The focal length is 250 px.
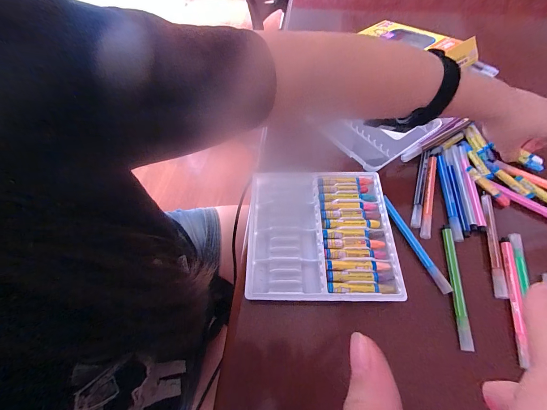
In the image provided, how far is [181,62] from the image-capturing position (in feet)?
0.65

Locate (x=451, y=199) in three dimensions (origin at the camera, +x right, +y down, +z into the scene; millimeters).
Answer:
(231, -7, 324)

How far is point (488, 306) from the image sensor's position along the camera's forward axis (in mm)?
261

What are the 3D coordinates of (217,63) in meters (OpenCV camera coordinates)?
(-0.047, -0.118, 0.208)

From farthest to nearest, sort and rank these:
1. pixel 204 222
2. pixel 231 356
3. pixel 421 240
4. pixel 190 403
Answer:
pixel 204 222 → pixel 190 403 → pixel 421 240 → pixel 231 356

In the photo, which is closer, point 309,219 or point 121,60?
point 121,60

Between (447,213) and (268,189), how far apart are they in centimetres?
23.0

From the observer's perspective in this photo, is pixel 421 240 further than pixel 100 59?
Yes

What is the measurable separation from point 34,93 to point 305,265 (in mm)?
288

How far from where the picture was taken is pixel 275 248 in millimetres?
297

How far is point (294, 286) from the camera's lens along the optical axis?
0.28 metres

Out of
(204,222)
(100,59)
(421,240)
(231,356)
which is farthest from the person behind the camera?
(204,222)

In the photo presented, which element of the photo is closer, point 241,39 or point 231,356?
point 241,39

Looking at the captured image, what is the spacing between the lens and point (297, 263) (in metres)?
0.29

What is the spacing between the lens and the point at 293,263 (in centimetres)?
28.8

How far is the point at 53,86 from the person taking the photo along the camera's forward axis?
19.0cm

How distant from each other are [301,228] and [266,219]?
46 millimetres

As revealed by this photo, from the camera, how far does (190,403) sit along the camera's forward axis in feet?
1.24

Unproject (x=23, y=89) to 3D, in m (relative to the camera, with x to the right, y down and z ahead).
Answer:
(-0.186, -0.086, 0.186)

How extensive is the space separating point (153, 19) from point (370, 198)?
0.920 feet

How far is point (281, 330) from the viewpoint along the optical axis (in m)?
0.28

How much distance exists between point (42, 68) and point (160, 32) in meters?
0.09

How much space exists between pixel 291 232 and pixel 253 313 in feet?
0.35
